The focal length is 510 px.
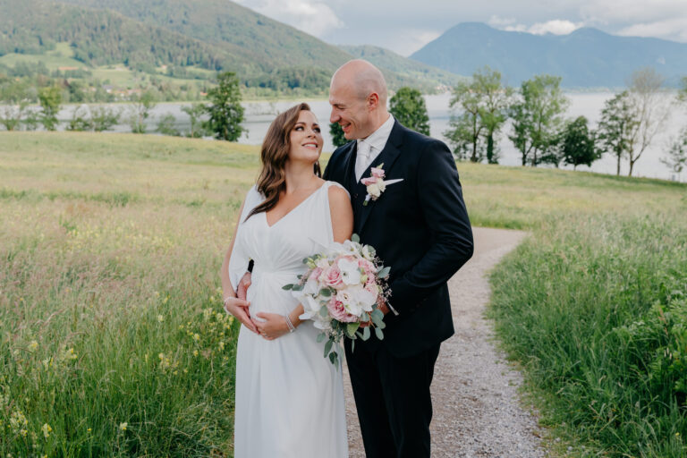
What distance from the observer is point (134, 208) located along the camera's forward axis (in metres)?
13.4

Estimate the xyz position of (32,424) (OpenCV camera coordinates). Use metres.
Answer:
(-1.79, 1.13, 2.97)

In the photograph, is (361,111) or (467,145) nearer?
(361,111)

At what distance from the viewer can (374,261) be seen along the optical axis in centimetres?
273

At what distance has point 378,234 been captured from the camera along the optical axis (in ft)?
9.52

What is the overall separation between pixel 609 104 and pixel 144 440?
215 ft

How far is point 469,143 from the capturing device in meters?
68.6

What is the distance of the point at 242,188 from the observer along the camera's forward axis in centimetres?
2266

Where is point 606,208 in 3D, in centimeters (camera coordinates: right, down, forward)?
(977, -75, 1909)

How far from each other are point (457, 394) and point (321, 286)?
11.9ft

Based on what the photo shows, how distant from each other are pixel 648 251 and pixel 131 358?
6.88m

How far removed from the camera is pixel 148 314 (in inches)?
185

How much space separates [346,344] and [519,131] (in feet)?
216

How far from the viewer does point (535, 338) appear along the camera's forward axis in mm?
6164

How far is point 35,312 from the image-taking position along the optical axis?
177 inches

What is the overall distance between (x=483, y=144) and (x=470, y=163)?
1603 cm

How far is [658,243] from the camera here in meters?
7.90

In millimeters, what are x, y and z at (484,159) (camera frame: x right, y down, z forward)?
(18492, -9099, 67562)

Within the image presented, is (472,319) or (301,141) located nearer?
(301,141)

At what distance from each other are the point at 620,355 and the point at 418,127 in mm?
59862

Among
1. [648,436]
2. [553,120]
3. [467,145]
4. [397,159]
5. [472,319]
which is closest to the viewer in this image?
[397,159]

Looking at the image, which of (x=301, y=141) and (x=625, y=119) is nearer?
(x=301, y=141)

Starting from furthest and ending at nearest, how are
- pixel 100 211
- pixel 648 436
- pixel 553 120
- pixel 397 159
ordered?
pixel 553 120, pixel 100 211, pixel 648 436, pixel 397 159
